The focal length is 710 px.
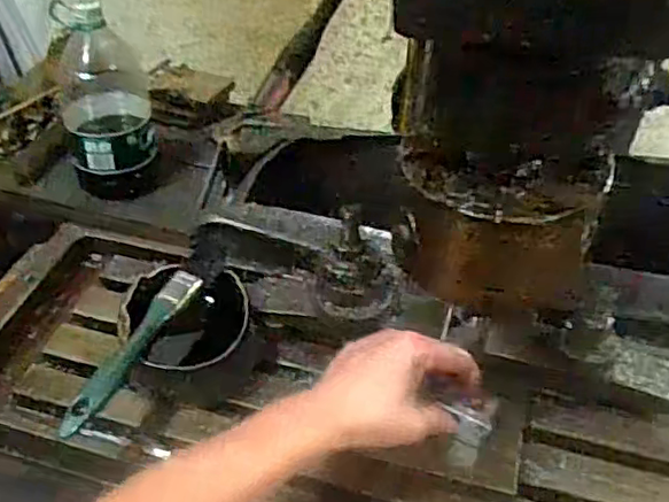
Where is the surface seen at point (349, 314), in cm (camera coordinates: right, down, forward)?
(1.0, 5.0, 54.5)

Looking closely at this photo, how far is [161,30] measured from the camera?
1852 millimetres

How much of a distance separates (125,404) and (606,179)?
36.4 centimetres

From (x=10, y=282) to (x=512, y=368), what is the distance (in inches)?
18.36

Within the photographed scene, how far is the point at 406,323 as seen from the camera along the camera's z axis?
0.57m

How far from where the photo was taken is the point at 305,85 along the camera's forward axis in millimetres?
1872

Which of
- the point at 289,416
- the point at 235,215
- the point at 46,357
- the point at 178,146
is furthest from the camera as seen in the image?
the point at 178,146

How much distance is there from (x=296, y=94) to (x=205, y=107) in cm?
29.2

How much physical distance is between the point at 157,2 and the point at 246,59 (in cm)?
26.7

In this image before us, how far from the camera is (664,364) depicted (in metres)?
0.54

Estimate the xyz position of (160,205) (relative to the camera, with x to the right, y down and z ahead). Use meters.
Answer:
(-0.369, -0.094, 1.479)

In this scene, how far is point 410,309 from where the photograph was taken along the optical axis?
567 mm

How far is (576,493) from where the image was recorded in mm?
495

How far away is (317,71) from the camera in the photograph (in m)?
1.83

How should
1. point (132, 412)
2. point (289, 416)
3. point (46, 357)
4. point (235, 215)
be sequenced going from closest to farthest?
1. point (289, 416)
2. point (132, 412)
3. point (46, 357)
4. point (235, 215)

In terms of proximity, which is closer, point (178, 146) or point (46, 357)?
point (46, 357)

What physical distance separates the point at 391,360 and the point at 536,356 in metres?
0.14

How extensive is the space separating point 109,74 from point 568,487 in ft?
3.87

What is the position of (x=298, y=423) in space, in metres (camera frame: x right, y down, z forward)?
(-0.022, 0.104, 0.415)

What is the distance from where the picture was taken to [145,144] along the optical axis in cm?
144.5

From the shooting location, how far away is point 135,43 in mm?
1873

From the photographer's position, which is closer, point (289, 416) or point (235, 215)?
point (289, 416)
